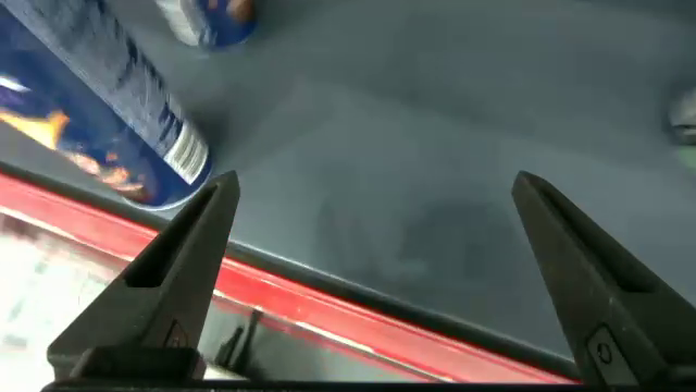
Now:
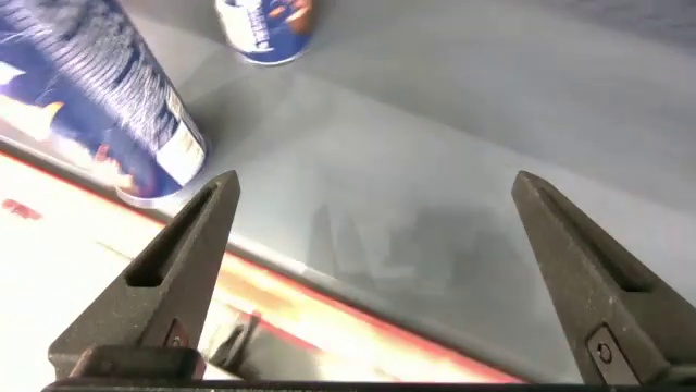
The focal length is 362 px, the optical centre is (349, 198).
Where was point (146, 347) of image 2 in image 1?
on the gripper
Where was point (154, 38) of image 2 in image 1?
hidden
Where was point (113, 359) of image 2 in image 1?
on the gripper
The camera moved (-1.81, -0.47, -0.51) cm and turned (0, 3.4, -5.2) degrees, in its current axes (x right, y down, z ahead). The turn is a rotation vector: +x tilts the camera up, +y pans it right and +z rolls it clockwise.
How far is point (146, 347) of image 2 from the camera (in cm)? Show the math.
Same point in image 1: it moves with the camera, so can't triangulate
Depth by eye ≈ 6.6 cm
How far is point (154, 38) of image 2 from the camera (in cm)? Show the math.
Same point in image 1: hidden, so can't triangulate
Depth by eye ≈ 30.8 cm
